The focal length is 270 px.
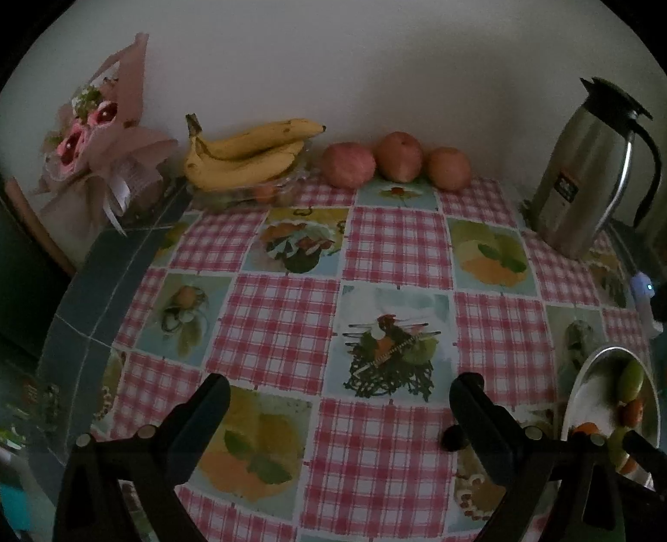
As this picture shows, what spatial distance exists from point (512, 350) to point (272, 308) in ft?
0.846

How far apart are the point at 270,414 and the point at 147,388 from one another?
0.512ft

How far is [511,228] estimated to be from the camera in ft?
1.053

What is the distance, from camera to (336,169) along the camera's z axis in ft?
1.172

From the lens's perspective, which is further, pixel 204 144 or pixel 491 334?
pixel 204 144

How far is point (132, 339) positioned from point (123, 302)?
7.8 centimetres

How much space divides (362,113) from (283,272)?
279 millimetres

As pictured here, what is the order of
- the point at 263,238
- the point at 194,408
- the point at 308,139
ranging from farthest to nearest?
the point at 308,139 → the point at 263,238 → the point at 194,408

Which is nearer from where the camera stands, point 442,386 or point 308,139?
point 442,386

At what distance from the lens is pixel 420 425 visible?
0.190 metres

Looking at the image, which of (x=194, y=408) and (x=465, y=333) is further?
(x=465, y=333)

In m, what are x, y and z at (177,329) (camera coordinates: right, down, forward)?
(-0.184, 0.064, 0.267)

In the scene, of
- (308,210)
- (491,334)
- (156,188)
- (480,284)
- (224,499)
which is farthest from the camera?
(156,188)

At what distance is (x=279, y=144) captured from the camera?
35.7 centimetres

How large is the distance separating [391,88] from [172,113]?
39.1cm

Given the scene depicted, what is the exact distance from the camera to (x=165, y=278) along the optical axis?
31.5 cm

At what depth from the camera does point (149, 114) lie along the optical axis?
366 mm

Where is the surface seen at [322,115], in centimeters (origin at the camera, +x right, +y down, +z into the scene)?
(-1.9, -25.3, 37.5)

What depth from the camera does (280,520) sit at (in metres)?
0.144

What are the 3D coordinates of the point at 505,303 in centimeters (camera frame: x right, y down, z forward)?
(19.3, 3.3, 25.0)

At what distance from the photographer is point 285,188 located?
0.353 meters

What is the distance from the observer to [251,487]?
6.46 inches

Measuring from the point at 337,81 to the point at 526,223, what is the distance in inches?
14.20
